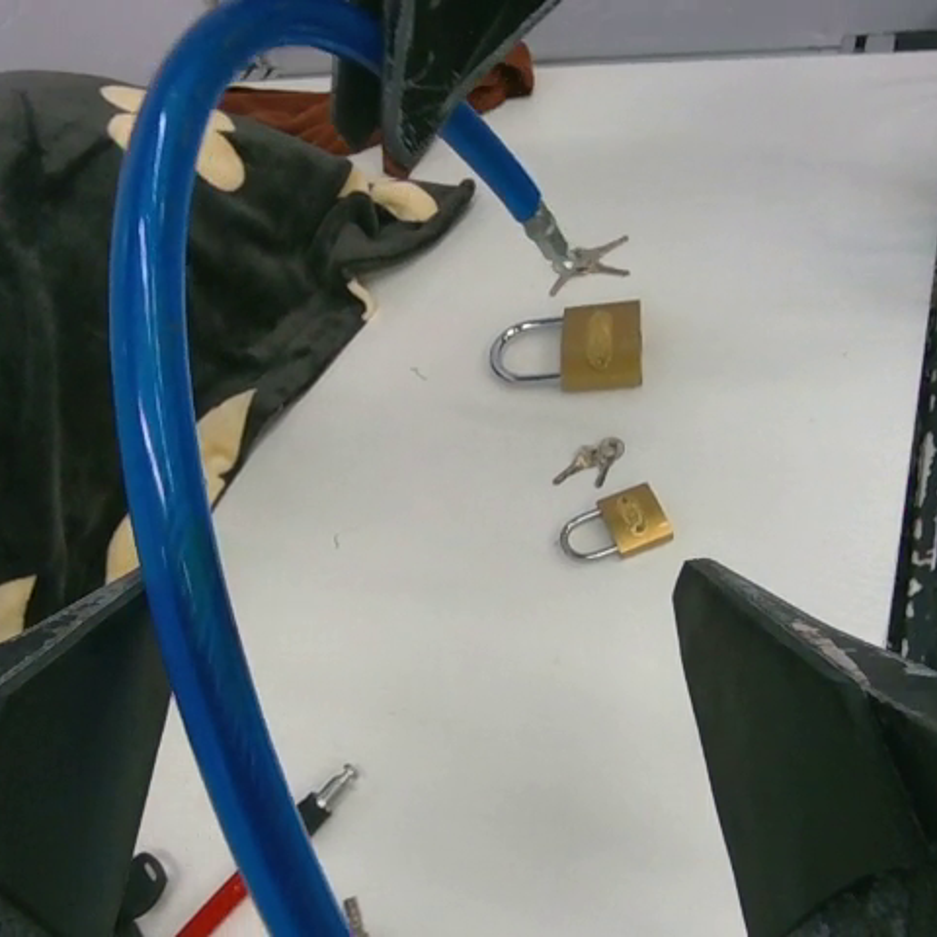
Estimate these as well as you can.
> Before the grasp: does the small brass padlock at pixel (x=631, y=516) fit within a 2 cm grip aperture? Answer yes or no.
no
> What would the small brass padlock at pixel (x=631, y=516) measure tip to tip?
5.9 cm
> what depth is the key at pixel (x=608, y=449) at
50.5 cm
